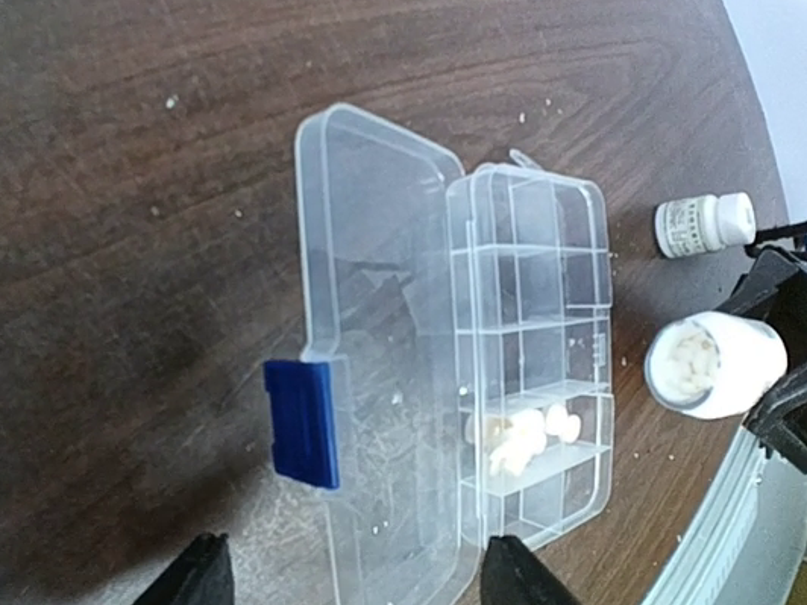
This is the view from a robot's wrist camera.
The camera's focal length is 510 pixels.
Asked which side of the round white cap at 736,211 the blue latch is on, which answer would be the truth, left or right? left
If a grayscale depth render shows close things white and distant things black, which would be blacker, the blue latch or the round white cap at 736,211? the round white cap
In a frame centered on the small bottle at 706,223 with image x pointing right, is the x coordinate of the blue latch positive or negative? negative
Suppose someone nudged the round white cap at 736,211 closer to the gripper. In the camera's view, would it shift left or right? left
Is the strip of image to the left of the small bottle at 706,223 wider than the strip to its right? yes
